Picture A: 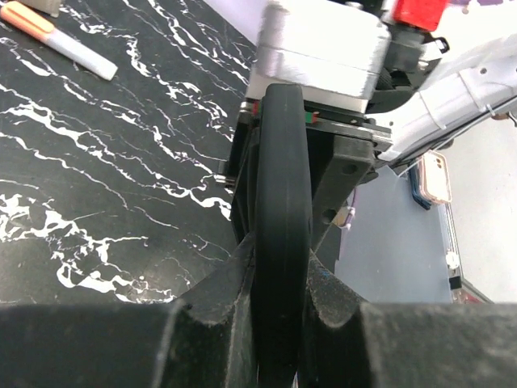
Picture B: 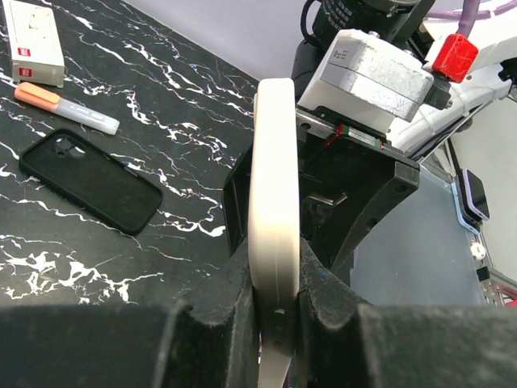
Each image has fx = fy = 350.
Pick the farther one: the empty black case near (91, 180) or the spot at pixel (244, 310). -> The empty black case near (91, 180).
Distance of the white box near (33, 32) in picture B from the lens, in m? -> ~0.464 metres.
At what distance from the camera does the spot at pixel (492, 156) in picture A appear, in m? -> ~2.397 metres.
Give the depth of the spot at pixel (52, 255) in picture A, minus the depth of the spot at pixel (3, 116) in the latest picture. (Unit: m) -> -0.102 metres.
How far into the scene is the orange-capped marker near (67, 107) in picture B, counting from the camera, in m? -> ~0.453 metres.
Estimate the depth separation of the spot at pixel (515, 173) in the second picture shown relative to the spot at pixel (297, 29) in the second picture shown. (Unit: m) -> ~1.692 metres.
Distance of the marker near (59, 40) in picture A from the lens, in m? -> ~0.401 metres.
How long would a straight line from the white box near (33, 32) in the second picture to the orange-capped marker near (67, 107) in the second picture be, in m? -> ~0.109 metres.
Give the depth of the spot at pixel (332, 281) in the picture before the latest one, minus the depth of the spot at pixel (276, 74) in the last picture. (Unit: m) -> -0.651 metres.
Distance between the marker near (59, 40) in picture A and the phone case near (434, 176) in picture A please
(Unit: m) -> ~0.825 metres.
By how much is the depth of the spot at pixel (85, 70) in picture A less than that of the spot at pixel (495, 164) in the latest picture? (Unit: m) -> 2.104 metres.
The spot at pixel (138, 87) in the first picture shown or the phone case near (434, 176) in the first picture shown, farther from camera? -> The phone case near (434, 176) in the first picture shown.
